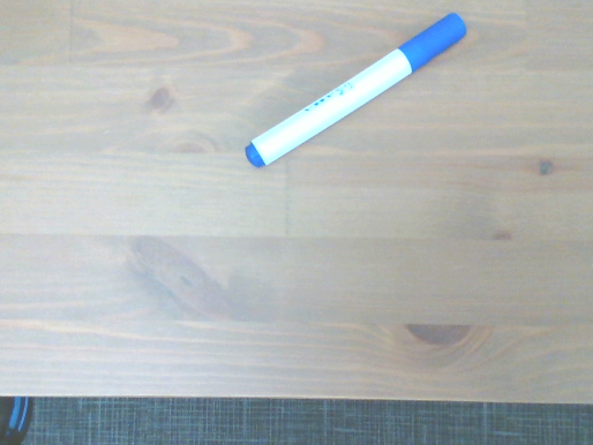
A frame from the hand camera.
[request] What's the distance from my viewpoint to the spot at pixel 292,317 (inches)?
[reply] 14.8 in, roughly.
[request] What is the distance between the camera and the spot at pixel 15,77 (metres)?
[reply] Depth: 0.381 m.
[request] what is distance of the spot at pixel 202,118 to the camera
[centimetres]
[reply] 38.1 cm.
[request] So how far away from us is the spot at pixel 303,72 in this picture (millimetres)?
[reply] Approximately 383 mm.
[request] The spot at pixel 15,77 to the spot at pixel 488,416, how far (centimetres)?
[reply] About 87.1 cm, straight-line.
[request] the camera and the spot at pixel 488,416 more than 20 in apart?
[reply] yes
